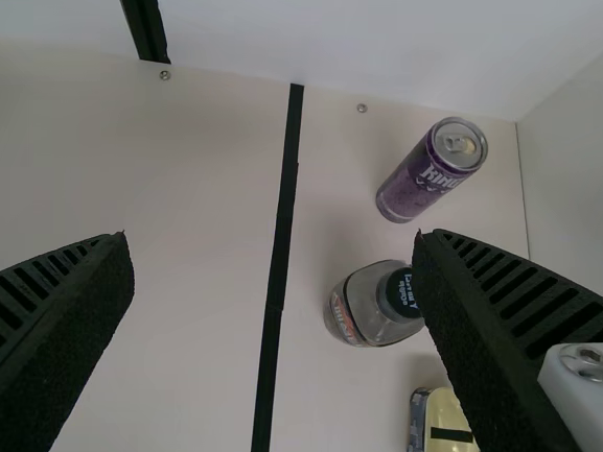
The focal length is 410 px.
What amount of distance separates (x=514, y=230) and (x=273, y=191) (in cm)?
31.1

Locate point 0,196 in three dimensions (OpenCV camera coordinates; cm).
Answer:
(-32.4, -3.2, 43.7)

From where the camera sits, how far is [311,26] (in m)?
0.45

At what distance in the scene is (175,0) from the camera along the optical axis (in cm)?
42.4

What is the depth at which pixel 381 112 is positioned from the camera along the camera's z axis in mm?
544

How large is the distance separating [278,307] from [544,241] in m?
0.33

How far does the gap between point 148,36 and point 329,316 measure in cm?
38.4

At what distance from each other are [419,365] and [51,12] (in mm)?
569

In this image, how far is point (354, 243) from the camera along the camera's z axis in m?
0.48

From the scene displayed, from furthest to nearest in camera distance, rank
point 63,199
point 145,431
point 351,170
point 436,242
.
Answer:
point 351,170 > point 63,199 > point 145,431 > point 436,242

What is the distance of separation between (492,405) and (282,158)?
449mm

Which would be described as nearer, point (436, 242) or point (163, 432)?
point (436, 242)

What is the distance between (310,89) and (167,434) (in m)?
0.43

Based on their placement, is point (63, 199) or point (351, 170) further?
point (351, 170)

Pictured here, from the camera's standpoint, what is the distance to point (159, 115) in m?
0.49

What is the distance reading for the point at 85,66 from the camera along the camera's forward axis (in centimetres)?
49.9

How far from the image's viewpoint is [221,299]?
43.9 centimetres

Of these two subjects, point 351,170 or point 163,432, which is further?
point 351,170

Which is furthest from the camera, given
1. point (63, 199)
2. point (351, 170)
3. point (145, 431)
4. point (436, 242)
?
point (351, 170)

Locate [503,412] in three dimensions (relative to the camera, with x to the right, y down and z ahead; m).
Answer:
(0.033, 0.030, 0.066)

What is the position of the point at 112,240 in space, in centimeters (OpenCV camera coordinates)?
(-4.5, 0.3, 9.7)

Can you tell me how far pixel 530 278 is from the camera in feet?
0.28

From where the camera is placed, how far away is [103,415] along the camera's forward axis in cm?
39.0
